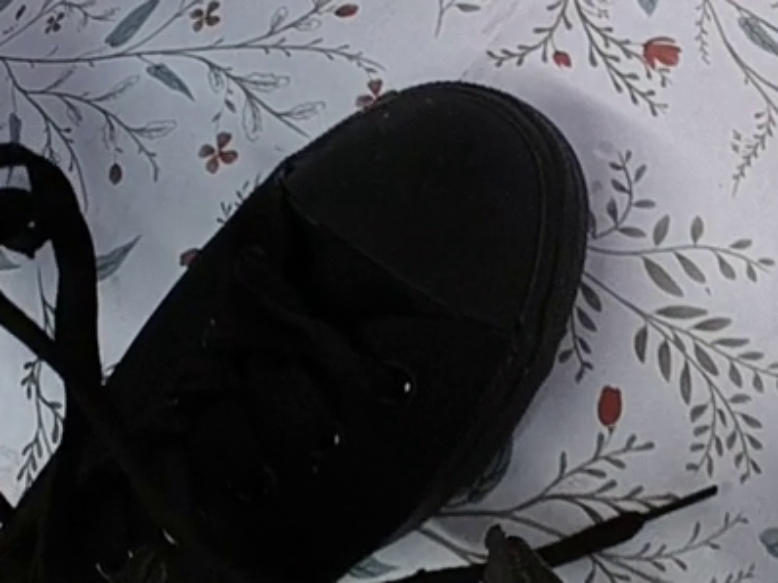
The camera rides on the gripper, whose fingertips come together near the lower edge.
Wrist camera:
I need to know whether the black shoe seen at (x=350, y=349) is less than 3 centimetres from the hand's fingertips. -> no
